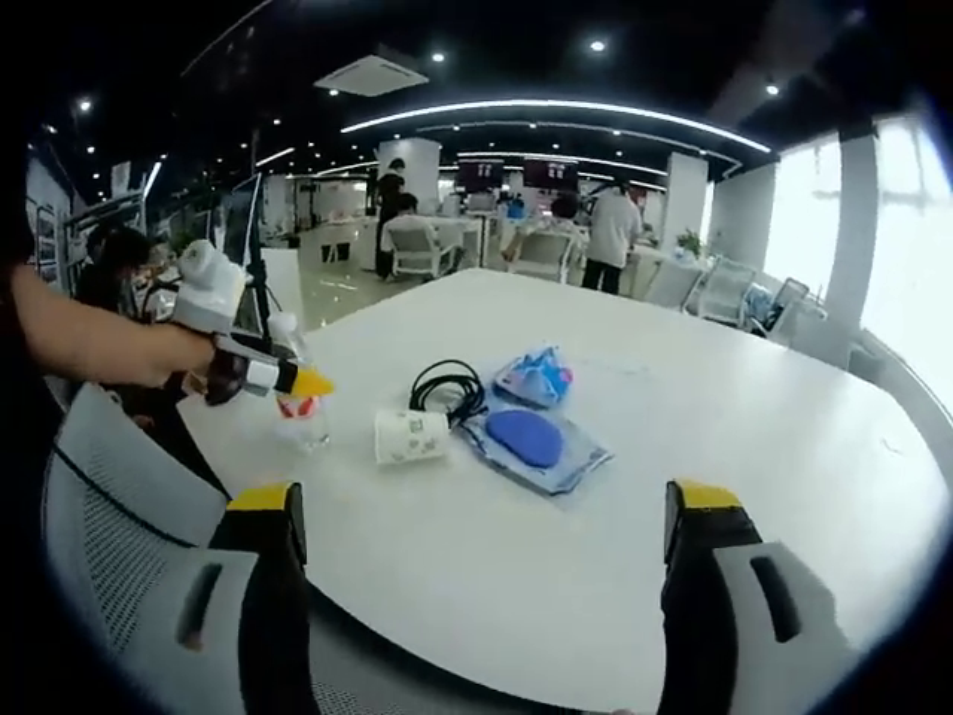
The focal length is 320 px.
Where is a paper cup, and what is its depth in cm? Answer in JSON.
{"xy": [408, 435], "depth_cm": 32.7}
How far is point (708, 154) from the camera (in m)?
3.517
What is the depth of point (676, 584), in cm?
5.4
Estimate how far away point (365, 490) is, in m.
0.305
